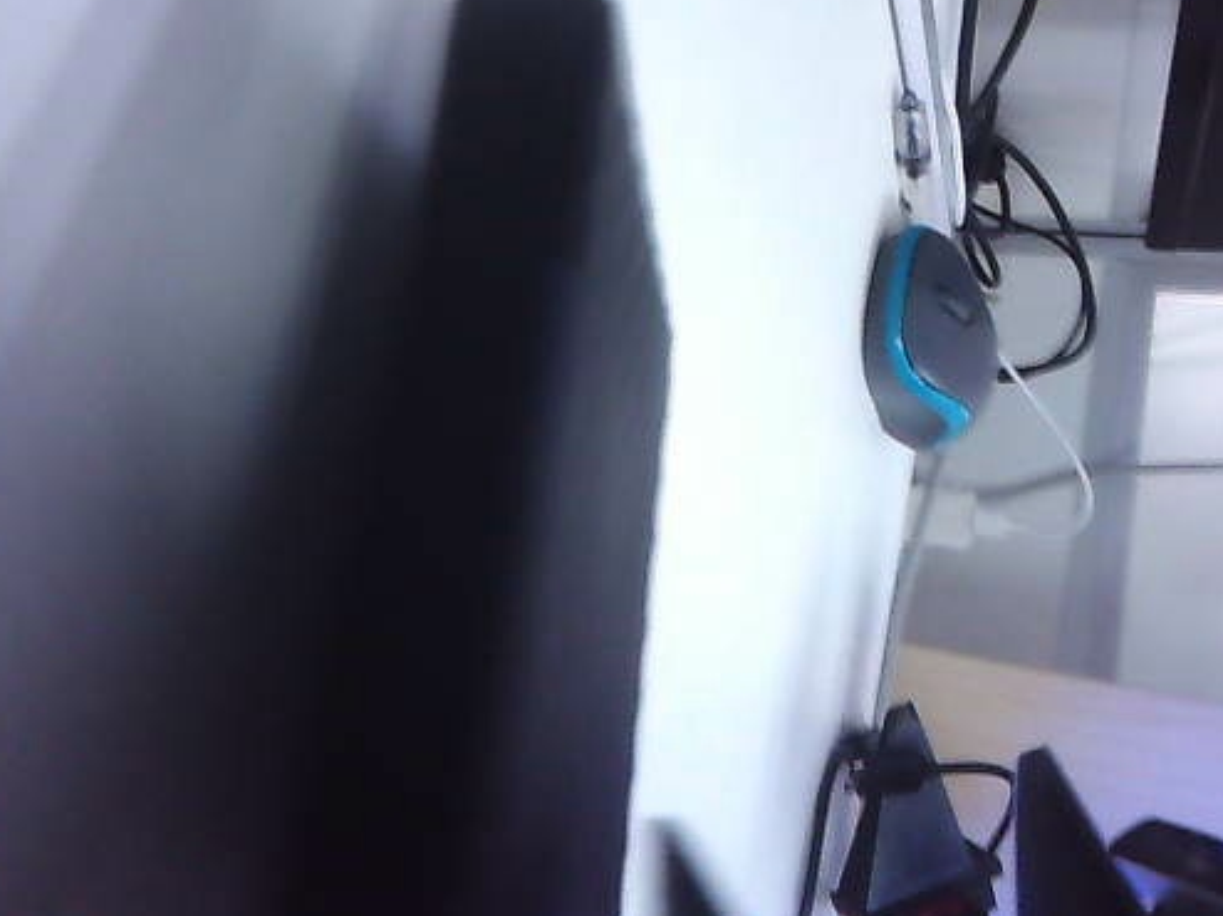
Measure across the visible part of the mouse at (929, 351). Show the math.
Real span ~ 8.0 cm
Edge pixels: (909, 229), (944, 441)
Span in pixels = sqrt((944 - 909)**2 + (441 - 229)**2) = 215 px
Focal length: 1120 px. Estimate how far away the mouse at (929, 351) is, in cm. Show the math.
Depth = focal length * real span / span in pixels = 1120 * 8.0 / 215 = 41.7 cm
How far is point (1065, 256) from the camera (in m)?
0.772
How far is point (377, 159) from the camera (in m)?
0.118
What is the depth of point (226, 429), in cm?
10.1
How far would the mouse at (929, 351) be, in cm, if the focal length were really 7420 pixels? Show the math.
Depth = focal length * real span / span in pixels = 7420 * 8.0 / 215 = 276.1 cm
